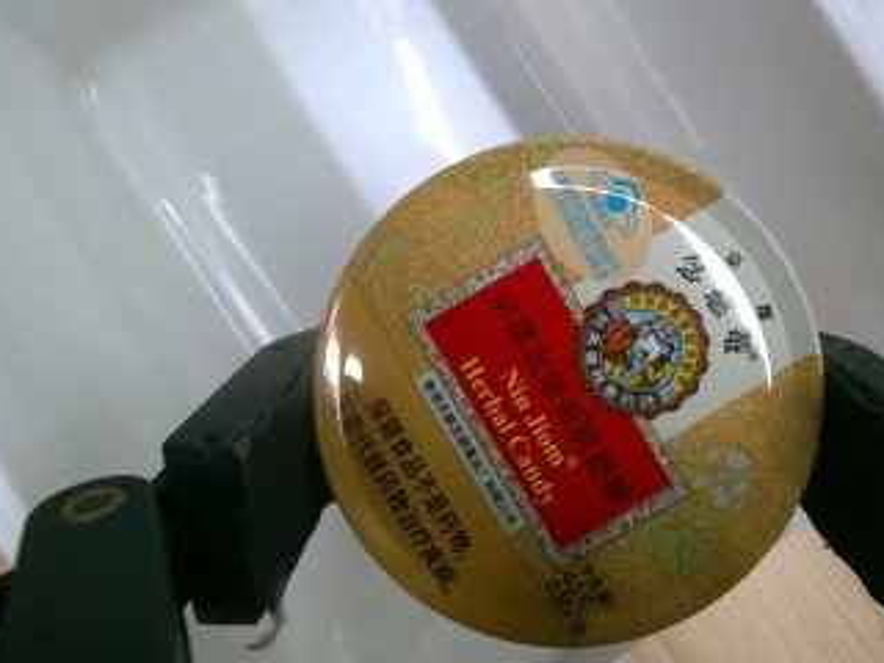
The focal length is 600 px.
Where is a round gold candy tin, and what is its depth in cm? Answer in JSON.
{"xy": [567, 401], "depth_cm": 7.8}
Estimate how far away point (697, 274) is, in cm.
7.8
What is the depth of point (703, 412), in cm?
7.9
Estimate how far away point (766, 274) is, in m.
0.079
